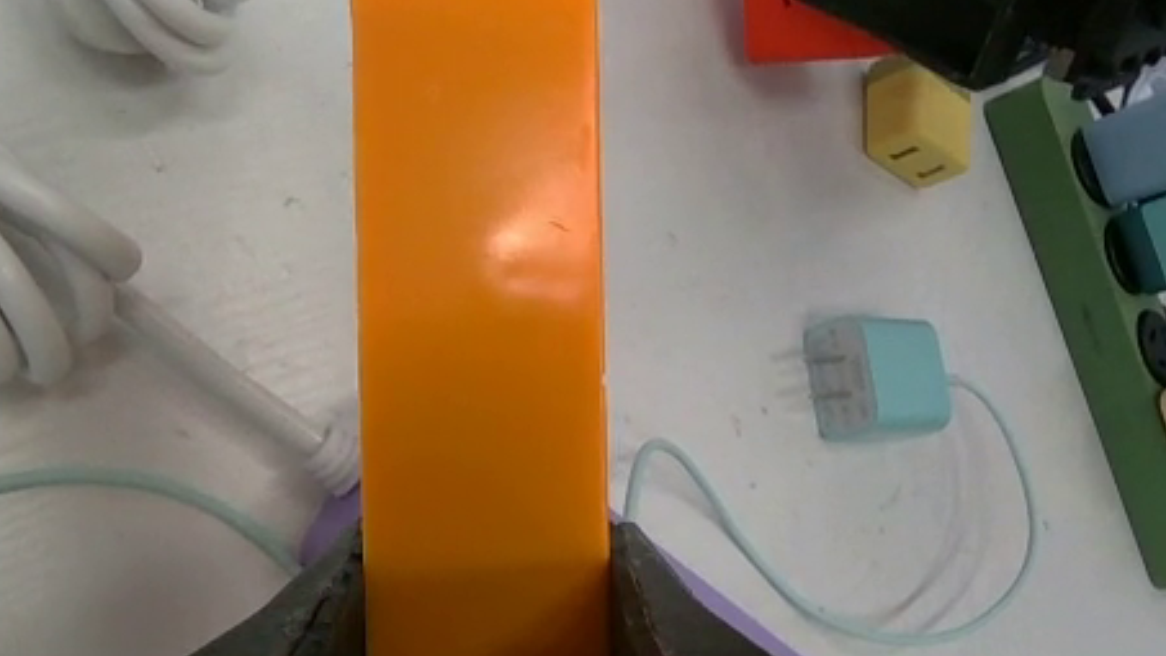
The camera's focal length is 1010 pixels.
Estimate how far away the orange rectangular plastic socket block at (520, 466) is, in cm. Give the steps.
Real size ≈ 2.9 cm
Edges: (364, 470), (606, 465)
Size in pixels = √((606 - 364)² + (470 - 465)²) = 242 px
Depth = focal length × real size / size in pixels = 1010 × 2.9 / 242 = 12.1 cm
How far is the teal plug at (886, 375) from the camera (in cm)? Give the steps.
Real size ≈ 4.8 cm
Edges: (810, 385), (943, 368)
Size in pixels = √((943 - 810)² + (385 - 368)²) = 134 px
Depth = focal length × real size / size in pixels = 1010 × 4.8 / 134 = 36.2 cm
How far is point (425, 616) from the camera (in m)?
0.122
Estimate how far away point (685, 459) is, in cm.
31.2
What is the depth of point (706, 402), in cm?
32.4
